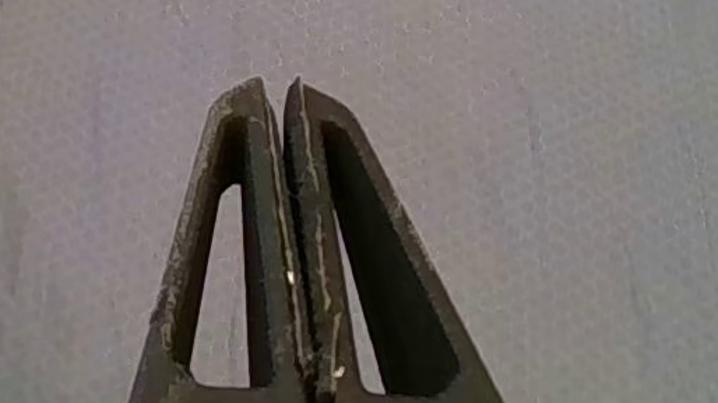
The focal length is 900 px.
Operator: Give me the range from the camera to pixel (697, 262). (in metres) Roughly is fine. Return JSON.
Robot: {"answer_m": 0.37}
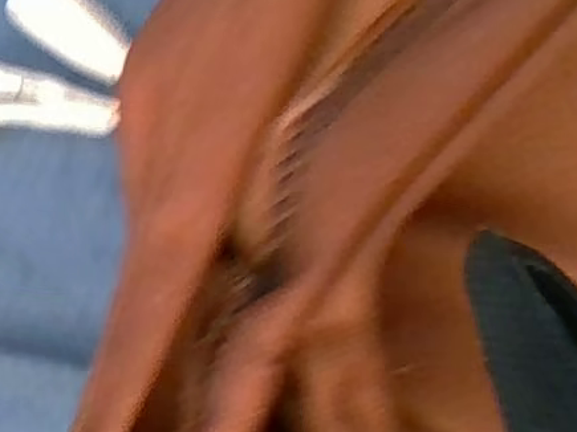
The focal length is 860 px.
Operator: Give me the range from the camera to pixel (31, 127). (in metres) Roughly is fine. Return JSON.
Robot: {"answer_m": 0.27}
